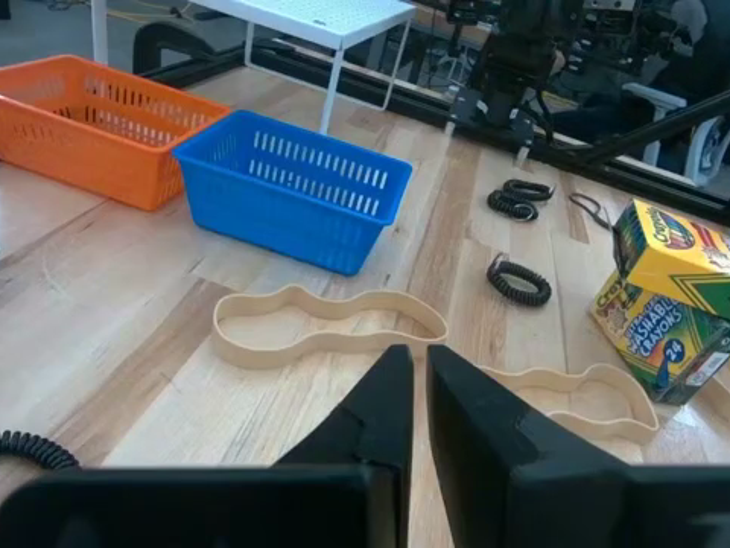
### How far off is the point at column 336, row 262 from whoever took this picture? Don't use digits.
Three hundred fifty-two millimetres

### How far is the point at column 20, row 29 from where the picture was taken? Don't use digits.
Three thousand twenty-two millimetres

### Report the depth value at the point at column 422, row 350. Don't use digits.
Three hundred thirteen millimetres

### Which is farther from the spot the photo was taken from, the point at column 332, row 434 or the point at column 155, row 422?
The point at column 155, row 422

